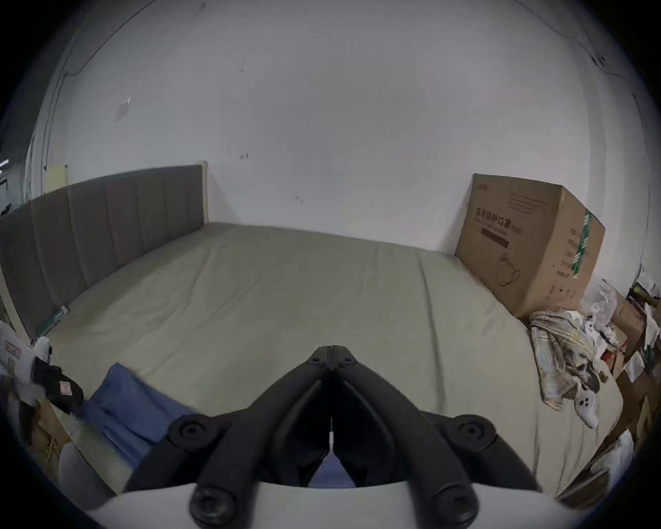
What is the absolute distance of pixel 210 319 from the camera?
38.6 centimetres

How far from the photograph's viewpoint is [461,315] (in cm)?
50.4

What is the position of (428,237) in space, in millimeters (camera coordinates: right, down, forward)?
(543, -152, 1034)

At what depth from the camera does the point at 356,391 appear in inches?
2.75

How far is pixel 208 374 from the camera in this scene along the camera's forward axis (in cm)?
26.8

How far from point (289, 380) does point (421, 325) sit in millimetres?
464

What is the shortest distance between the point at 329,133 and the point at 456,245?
92.5 centimetres

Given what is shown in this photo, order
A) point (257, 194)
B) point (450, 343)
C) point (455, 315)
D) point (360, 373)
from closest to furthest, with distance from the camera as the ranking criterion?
1. point (360, 373)
2. point (450, 343)
3. point (455, 315)
4. point (257, 194)

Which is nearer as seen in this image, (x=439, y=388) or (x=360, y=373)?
(x=360, y=373)

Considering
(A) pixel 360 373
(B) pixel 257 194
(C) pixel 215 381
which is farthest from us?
(B) pixel 257 194

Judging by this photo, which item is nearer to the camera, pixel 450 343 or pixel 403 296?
pixel 450 343

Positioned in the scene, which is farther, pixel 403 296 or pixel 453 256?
pixel 453 256

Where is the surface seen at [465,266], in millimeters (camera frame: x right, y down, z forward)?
(692, 8, 895)

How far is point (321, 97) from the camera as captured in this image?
2.559 feet

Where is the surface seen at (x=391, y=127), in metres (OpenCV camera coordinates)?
(0.298, -0.674, 0.818)

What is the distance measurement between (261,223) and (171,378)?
3.118ft

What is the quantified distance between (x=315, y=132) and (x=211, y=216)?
778 mm

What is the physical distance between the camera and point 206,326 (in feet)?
1.203

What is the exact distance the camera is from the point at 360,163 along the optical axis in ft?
2.995

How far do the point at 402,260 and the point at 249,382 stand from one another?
75.1 centimetres

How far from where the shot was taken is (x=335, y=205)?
101.1 centimetres

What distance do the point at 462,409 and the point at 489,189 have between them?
3.136 ft

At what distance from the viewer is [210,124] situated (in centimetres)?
84.6
